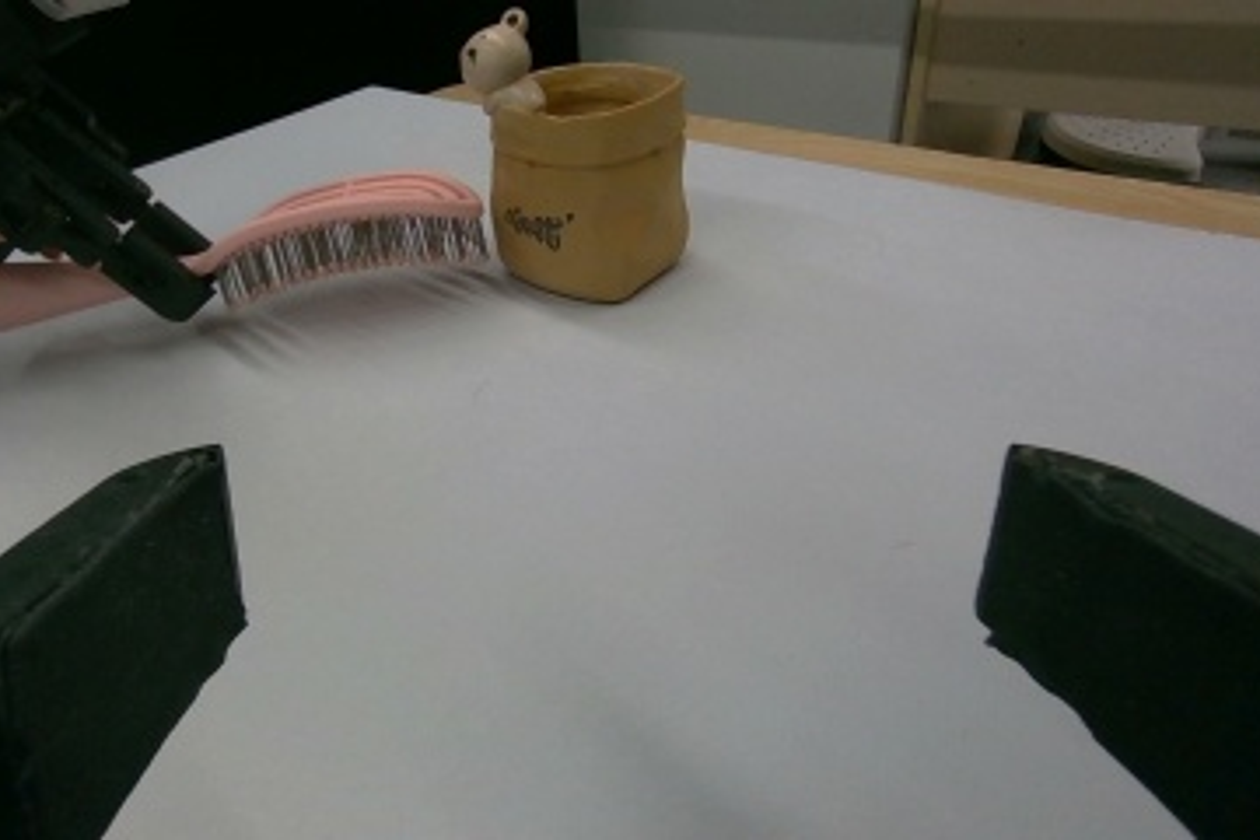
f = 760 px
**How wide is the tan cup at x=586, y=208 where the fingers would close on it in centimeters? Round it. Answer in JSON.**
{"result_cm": 8}

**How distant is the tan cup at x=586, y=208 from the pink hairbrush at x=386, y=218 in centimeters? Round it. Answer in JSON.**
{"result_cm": 9}

